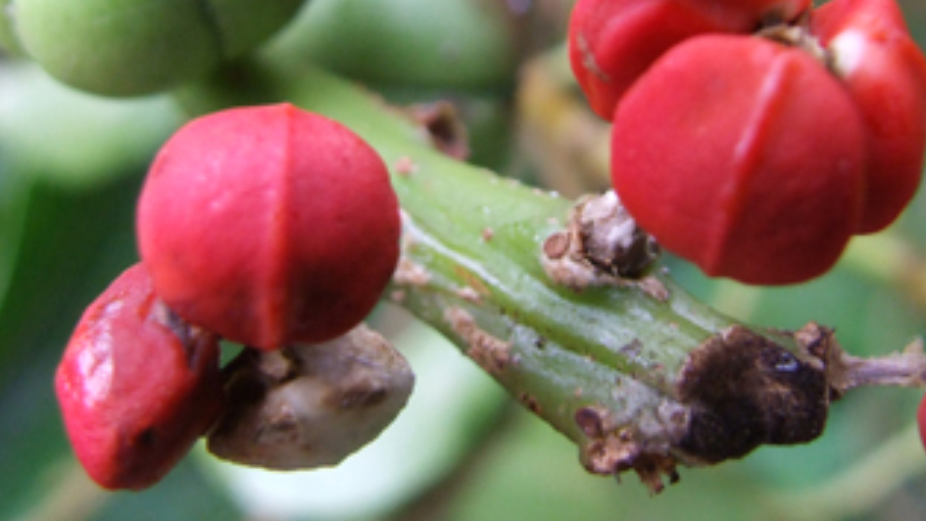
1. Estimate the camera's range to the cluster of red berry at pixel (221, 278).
Depth: 0.066 m.
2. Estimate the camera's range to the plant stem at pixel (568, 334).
Depth: 0.069 m.
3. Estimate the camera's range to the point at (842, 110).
Depth: 0.063 m.
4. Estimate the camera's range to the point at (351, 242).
Depth: 0.066 m.
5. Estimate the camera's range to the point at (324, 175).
Depth: 0.067 m.
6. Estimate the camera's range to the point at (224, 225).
Depth: 0.066 m.
